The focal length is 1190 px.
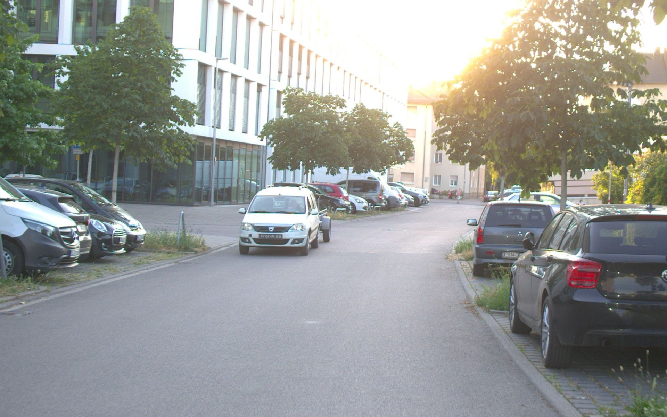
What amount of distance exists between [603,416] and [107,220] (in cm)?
1669

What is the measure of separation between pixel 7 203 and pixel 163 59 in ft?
37.1

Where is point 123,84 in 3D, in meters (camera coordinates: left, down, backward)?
(5.05, -2.89, -28.99)

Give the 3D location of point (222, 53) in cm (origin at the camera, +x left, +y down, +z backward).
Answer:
(525, -724, -5747)

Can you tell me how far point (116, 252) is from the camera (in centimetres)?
2353

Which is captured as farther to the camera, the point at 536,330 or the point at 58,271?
the point at 58,271

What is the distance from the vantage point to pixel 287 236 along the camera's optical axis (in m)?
28.7

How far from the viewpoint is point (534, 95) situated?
16.4 meters

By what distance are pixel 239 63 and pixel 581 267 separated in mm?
51144

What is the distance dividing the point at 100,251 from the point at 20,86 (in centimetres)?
1665

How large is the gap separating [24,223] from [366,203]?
44.5 meters

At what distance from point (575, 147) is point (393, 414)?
8.41 meters

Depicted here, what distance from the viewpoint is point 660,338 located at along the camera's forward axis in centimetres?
949

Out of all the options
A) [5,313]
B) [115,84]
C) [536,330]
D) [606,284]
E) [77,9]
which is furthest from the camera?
[77,9]

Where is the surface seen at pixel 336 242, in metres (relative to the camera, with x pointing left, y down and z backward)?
(-0.14, 1.12, -35.11)

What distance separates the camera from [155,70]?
29.3 metres

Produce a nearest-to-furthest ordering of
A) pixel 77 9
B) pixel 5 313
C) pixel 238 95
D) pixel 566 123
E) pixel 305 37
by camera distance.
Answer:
pixel 5 313, pixel 566 123, pixel 77 9, pixel 238 95, pixel 305 37

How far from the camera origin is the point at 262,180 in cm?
6707

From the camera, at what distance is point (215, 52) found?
5575cm

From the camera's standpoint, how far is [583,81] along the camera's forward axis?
15562 mm

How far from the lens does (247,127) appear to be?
62.9 metres

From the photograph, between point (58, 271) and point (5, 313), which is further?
point (58, 271)

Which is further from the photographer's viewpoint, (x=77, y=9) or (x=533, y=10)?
(x=77, y=9)
